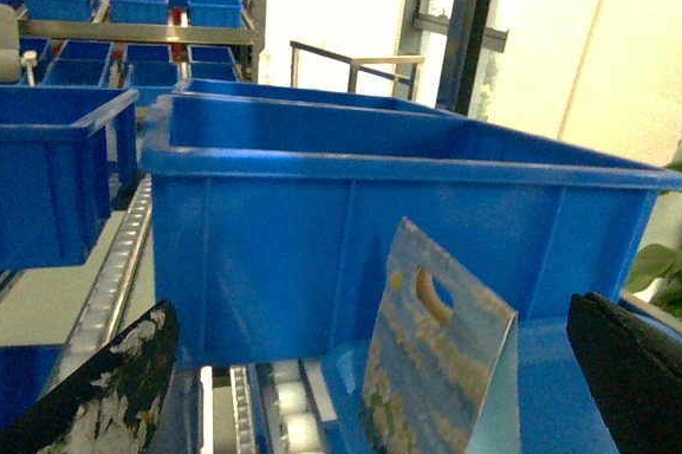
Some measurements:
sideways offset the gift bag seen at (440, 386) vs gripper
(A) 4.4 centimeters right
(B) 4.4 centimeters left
A
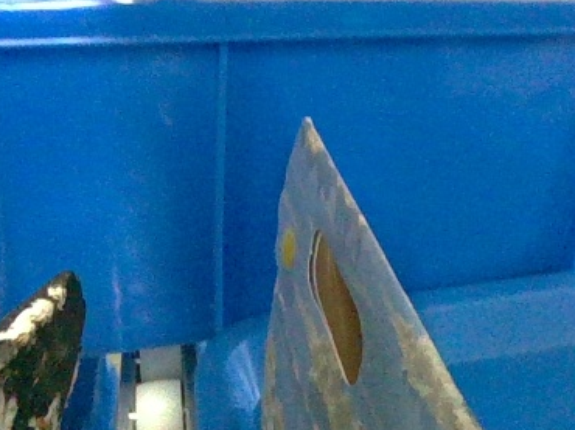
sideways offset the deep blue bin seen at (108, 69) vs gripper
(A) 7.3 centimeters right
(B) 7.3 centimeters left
B
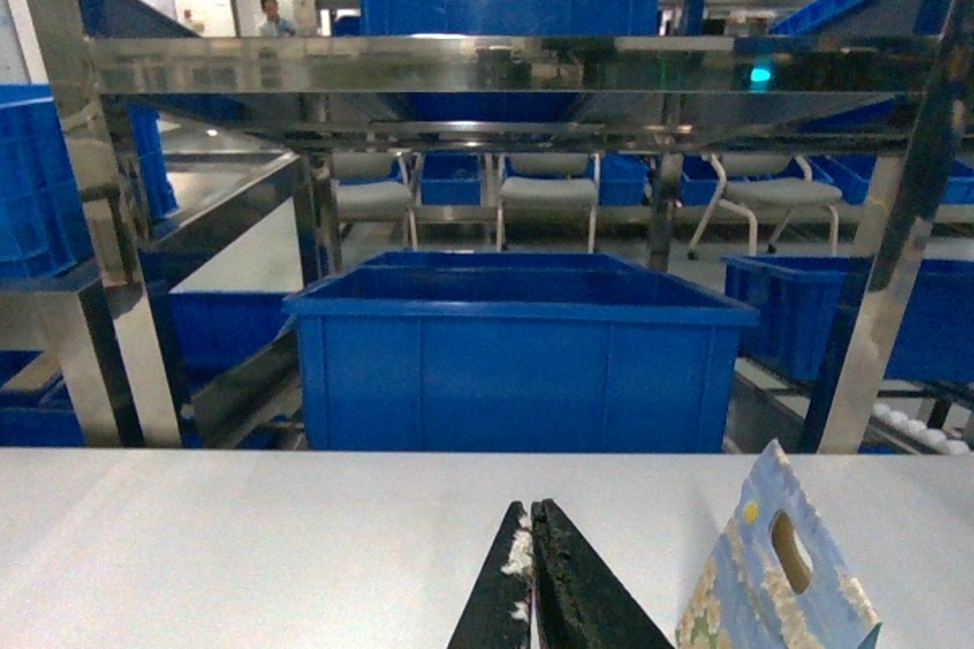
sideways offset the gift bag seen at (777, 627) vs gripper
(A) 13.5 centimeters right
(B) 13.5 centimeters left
A
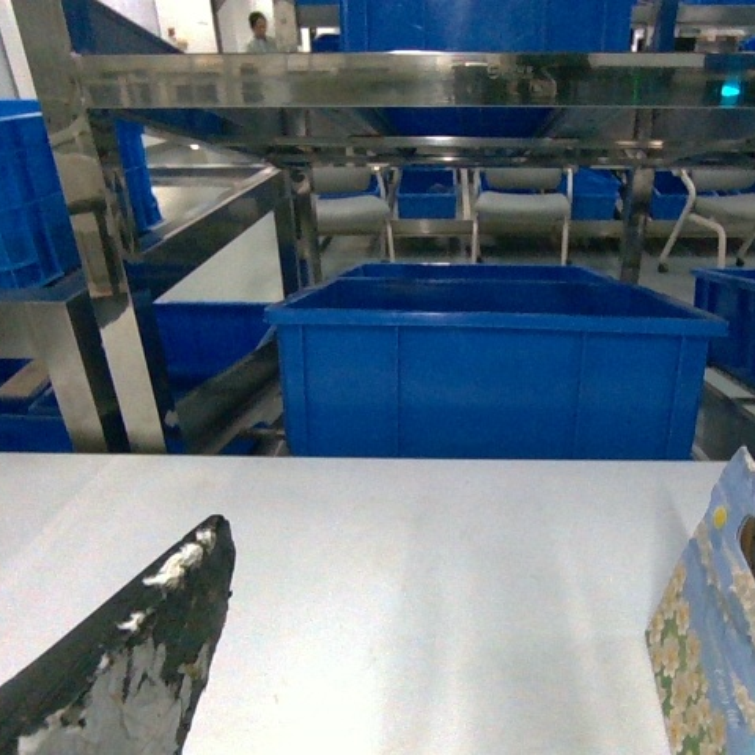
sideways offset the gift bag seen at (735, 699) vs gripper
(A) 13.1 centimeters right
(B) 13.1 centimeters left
A
